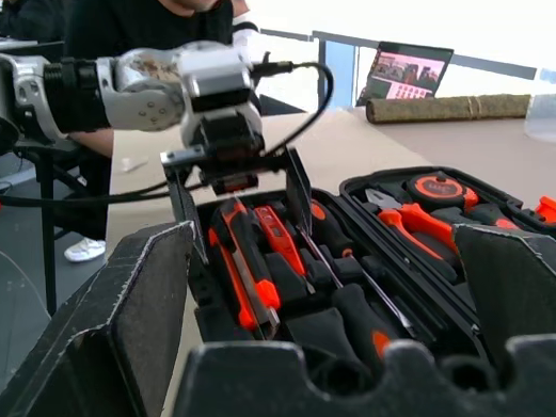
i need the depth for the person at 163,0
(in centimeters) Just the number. 92.4
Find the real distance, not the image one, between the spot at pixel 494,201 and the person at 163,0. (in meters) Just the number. 0.833
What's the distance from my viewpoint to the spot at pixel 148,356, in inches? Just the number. 2.7
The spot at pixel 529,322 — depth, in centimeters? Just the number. 6.9
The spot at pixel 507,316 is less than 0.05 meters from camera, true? No
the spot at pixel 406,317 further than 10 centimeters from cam Yes
